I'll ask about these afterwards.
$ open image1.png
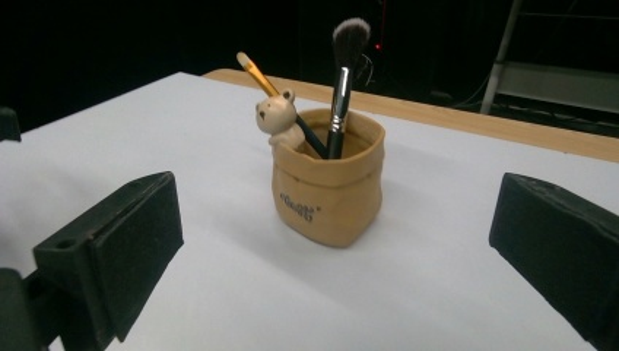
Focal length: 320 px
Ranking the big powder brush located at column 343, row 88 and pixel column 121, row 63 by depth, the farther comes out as pixel column 121, row 63.
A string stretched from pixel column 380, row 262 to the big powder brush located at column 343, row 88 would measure 12.4 centimetres.
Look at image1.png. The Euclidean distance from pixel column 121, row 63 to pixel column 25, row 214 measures 102.8 centimetres.
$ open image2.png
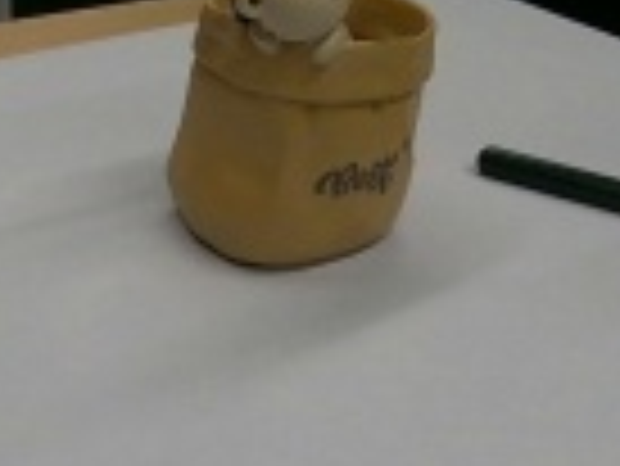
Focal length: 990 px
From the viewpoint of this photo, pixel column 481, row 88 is 50.9 centimetres away.
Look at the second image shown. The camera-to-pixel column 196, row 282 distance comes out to 31.9 centimetres.
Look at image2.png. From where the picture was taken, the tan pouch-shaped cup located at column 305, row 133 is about 30.7 centimetres away.
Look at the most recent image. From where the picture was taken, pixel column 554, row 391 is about 29.5 centimetres away.
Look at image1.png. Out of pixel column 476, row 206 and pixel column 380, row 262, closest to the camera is pixel column 380, row 262.
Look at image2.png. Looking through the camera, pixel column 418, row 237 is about 36.6 centimetres away.
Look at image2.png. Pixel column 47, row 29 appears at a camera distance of 56.6 centimetres.
